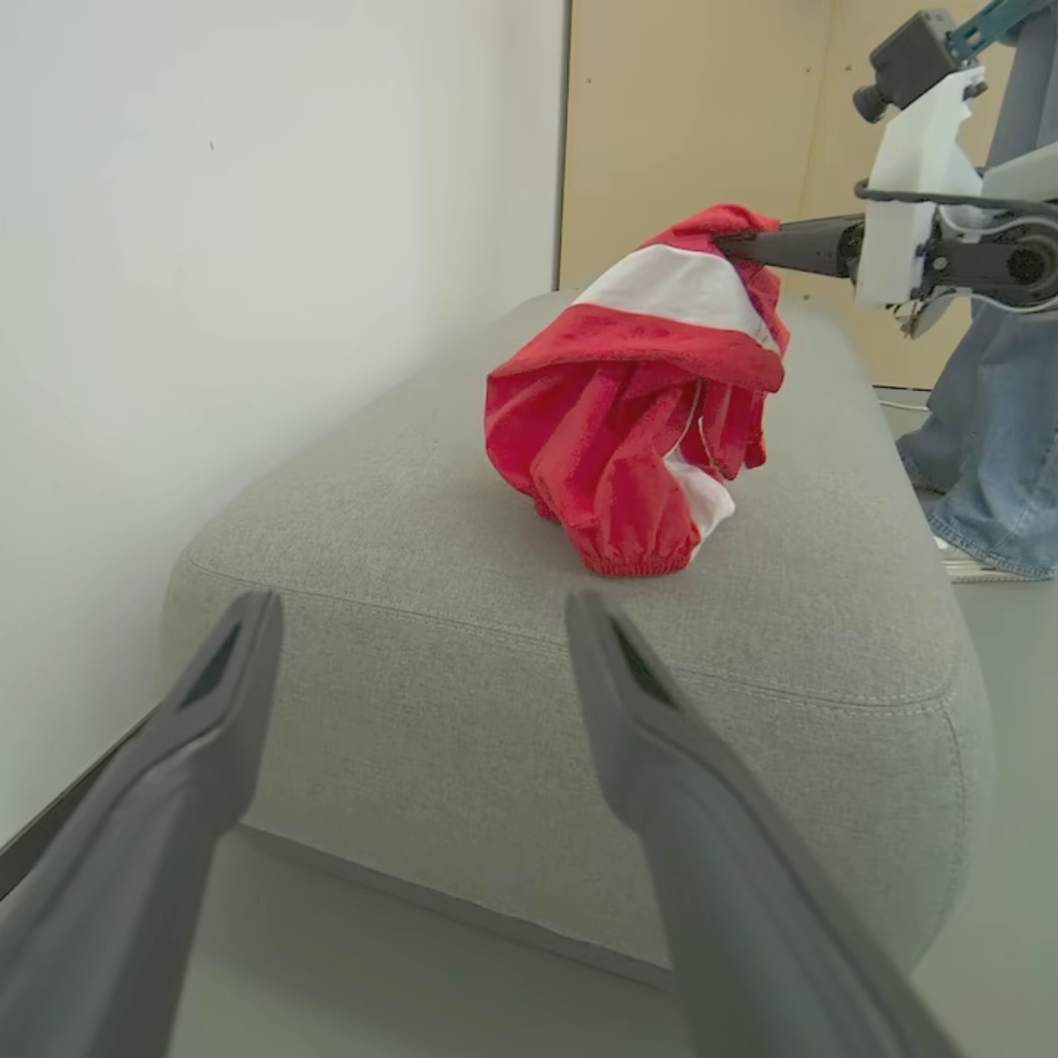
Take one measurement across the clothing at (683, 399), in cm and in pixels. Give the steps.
True span ≈ 15.5 cm
Edges: (587, 290), (743, 468)
Apparent span = √((743 - 587)² + (468 - 290)²) = 237 px
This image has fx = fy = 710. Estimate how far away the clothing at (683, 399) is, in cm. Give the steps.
Depth = focal length · true span / apparent span = 710 · 15.5 / 237 = 46.4 cm
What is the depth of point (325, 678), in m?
0.497
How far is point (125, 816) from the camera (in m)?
0.068
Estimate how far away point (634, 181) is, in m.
1.686
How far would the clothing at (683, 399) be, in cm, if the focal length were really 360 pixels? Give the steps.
Depth = focal length · true span / apparent span = 360 · 15.5 / 237 = 23.5 cm
